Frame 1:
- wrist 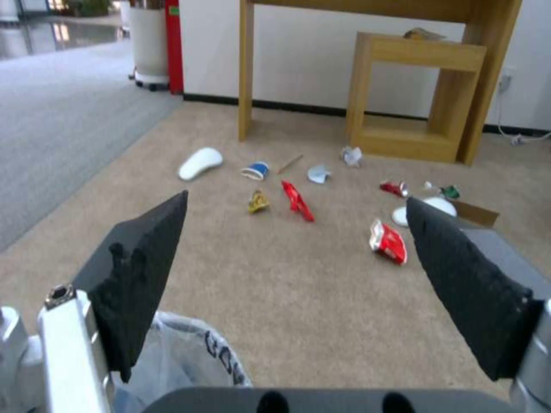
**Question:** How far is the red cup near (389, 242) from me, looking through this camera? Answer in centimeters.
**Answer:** 93

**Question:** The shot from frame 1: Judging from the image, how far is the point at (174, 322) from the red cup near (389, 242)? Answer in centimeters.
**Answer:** 74

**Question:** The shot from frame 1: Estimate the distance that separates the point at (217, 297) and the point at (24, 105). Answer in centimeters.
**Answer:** 199

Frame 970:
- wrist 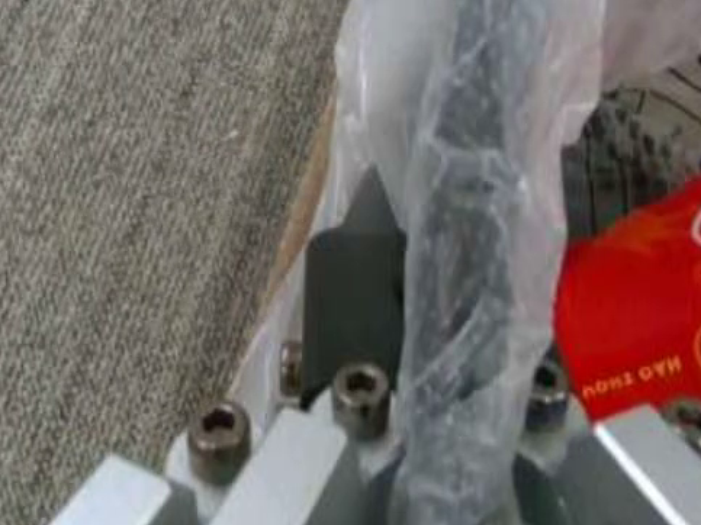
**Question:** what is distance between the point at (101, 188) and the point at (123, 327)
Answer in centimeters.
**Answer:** 6

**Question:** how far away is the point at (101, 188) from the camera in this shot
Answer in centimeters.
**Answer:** 39

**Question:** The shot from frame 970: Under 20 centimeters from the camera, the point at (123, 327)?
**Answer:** No.

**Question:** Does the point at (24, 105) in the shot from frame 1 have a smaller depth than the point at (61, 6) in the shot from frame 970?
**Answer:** No.

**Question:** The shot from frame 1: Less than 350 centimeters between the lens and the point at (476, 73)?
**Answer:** Yes.

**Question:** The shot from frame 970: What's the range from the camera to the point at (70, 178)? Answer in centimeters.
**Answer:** 39

